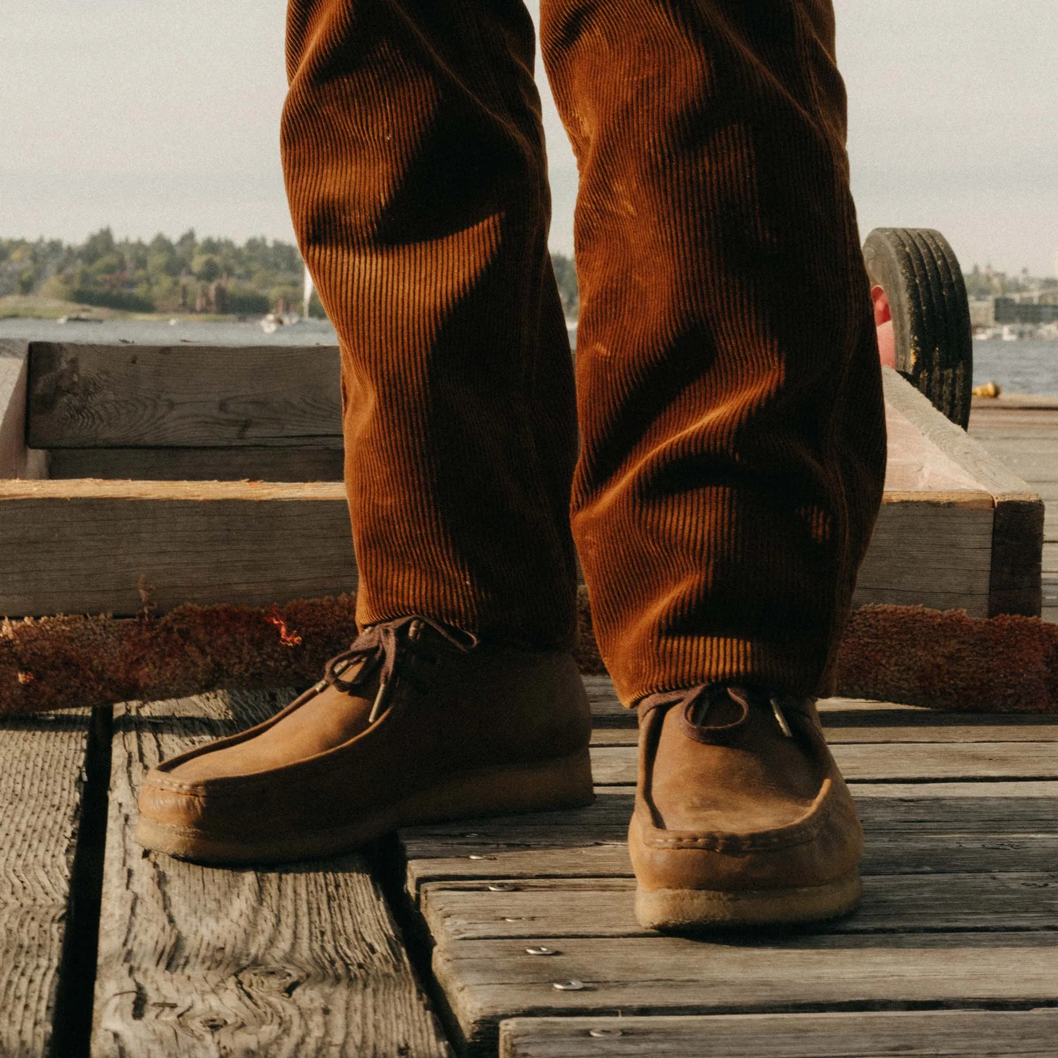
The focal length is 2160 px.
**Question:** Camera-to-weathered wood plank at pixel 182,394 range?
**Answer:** 2.1 metres.

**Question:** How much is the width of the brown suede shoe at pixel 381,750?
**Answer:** 0.1 metres.

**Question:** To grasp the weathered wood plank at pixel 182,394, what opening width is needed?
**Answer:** 0.1 metres.

